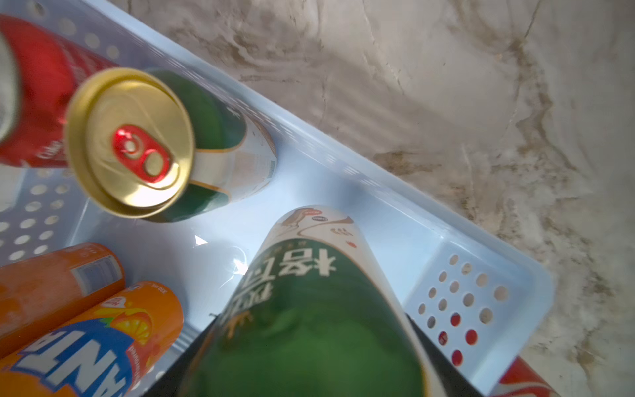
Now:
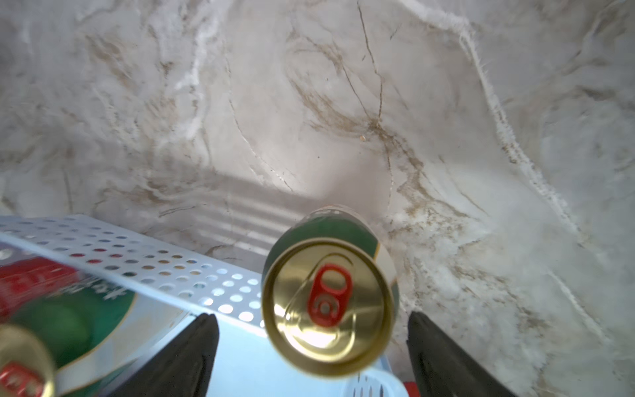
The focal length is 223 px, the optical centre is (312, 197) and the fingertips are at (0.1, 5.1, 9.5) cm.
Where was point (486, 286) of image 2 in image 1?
[569, 244]
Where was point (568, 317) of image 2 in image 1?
[631, 289]
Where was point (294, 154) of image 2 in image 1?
[418, 53]
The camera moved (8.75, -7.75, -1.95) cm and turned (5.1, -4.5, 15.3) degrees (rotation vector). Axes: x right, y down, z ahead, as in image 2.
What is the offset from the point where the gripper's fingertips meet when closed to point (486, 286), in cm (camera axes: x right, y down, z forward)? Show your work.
Same point in image 1: (569, 244)
Lens distortion: small
Corrected for the turn = (569, 244) rotated by (-5.1, 4.5, -15.3) degrees = (623, 190)
Disparity in x = 623 − 486 = 137 px
Pixels from centre = 623 − 312 = 311 px
Depth = (focal length × move right − pixels from centre × move ahead) / disparity = (223 × 8.75 − 311 × (-1.95)) / 137 = (1951.25 − (-606.45)) / 137 = 2557.7 / 137 = 18.7 cm
Right of the camera ≈ 14.6 cm
Down from the camera ≈ 7.0 cm
Offset = (right, down, depth) − fingertips = (14.6, 7.0, 18.7) − (0.1, 5.1, 9.5) = (14.5, 1.9, 9.2) cm
Between the fingers? no
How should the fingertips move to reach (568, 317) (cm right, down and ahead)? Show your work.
Same point in image 1: (631, 289)
Lens distortion: small
Corrected for the turn = (631, 289) rotated by (-5.1, 4.5, -15.3) degrees = (720, 221)
Disparity in x = 720 − 568 = 152 px
Pixels from centre = 720 − 312 = 408 px
Depth = (focal length × move right − pixels from centre × move ahead) / disparity = (223 × 8.75 − 408 × (-1.95)) / 152 = (1951.25 − (-795.6)) / 152 = 2746.85 / 152 = 18.1 cm
Right of the camera ≈ 20.8 cm
Down from the camera ≈ 9.1 cm
Offset = (right, down, depth) − fingertips = (20.8, 9.1, 18.1) − (0.1, 5.1, 9.5) = (20.7, 4.0, 8.6) cm
Between the fingers? no
